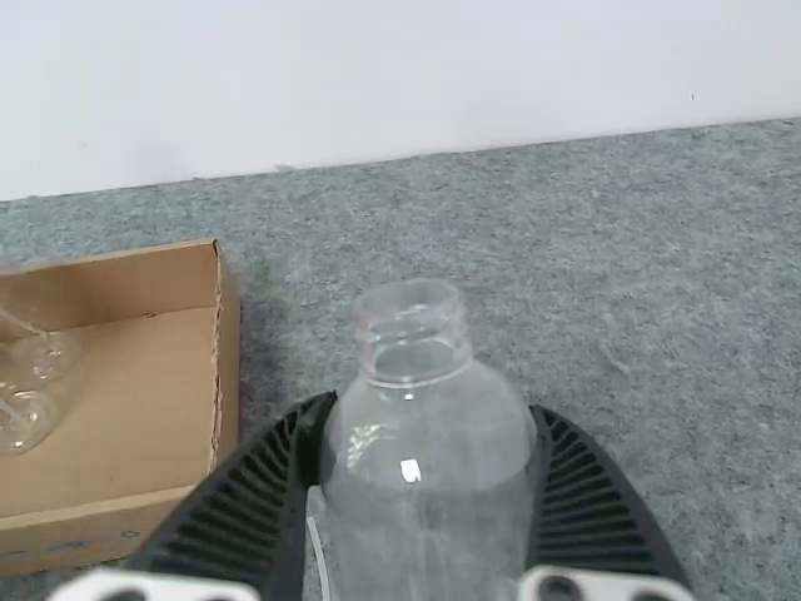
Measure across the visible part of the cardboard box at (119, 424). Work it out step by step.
Physical size ≈ 16.4 cm
Edge pixels: (119, 253), (119, 556)
Apparent size = 556 - 253 = 303 px
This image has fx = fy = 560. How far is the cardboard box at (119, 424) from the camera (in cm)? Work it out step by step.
Depth = focal length · physical size / apparent size = 560 · 16.4 / 303 = 30.3 cm
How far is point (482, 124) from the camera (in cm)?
47.0
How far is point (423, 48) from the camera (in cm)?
41.6
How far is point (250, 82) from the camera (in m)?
0.42
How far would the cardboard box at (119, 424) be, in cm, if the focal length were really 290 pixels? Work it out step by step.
Depth = focal length · physical size / apparent size = 290 · 16.4 / 303 = 15.7 cm
